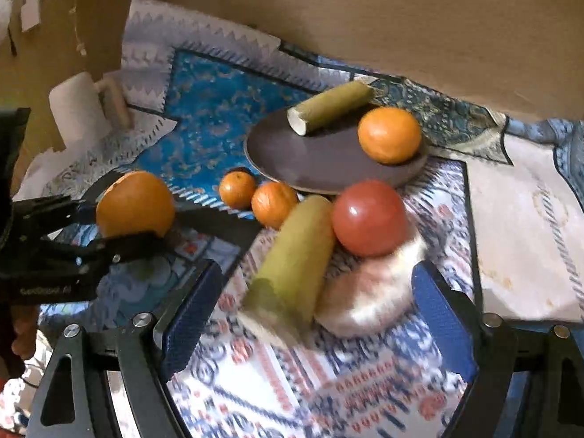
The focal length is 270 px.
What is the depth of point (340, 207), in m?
0.167
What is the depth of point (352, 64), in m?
0.378
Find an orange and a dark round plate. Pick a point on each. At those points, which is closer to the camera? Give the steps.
Orange: pixel (388, 132), depth ≈ 24.1 cm
Dark round plate: pixel (326, 160), depth ≈ 28.0 cm
Depths: 24.1 < 28.0
Answer: orange
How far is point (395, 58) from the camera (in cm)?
35.1
